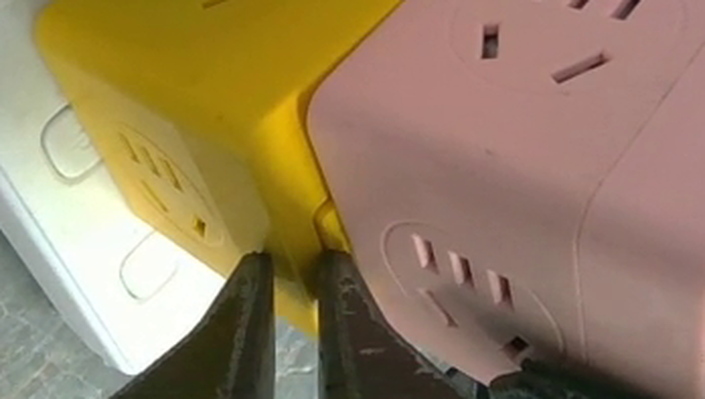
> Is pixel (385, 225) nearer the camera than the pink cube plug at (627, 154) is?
no
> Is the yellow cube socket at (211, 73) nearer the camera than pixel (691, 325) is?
no
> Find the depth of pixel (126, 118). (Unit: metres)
0.146 m
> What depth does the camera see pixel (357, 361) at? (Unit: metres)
0.095 m
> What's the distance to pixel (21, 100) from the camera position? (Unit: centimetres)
15.7 cm
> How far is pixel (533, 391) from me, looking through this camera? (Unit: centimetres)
12.5 cm
